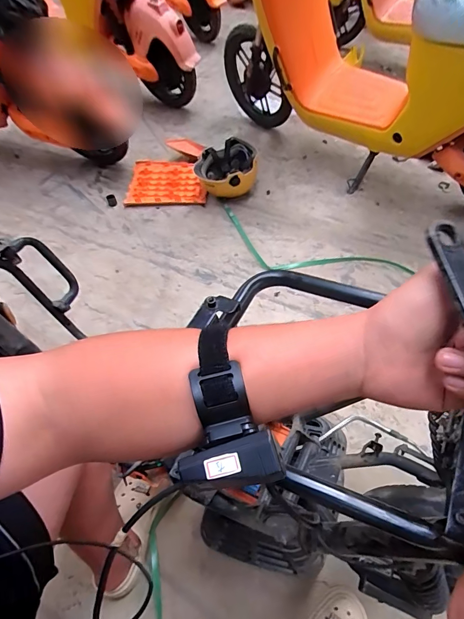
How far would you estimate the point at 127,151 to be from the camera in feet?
5.658

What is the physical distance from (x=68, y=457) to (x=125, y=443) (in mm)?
47

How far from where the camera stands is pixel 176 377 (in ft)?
0.804

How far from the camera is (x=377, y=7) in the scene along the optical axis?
2262 millimetres

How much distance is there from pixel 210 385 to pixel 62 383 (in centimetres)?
10.2

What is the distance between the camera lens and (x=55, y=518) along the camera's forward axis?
1.477ft

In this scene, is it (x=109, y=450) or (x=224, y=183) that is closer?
(x=109, y=450)

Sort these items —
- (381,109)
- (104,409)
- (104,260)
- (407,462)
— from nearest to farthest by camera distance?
(104,409)
(407,462)
(104,260)
(381,109)

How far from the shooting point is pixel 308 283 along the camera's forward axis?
1.285ft

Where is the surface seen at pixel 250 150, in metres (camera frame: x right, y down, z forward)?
(0.085, -0.577, 1.511)

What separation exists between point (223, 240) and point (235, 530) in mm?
1056

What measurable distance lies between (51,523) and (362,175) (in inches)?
63.79

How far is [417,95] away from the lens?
1.276 metres

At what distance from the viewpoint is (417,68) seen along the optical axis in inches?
47.66

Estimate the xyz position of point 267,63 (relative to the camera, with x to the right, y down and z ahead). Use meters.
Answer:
(0.165, -0.978, 1.701)

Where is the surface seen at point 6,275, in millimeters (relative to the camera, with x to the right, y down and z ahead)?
(-732, -85, 1301)

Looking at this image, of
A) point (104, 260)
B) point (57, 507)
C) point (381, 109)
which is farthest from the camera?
point (381, 109)

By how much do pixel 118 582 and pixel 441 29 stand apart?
5.113ft

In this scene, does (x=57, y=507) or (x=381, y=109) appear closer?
(x=57, y=507)

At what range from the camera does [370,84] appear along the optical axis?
4.987 feet

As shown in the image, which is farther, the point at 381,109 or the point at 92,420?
the point at 381,109

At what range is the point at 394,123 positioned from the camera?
4.565ft

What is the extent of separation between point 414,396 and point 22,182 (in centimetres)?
181.4
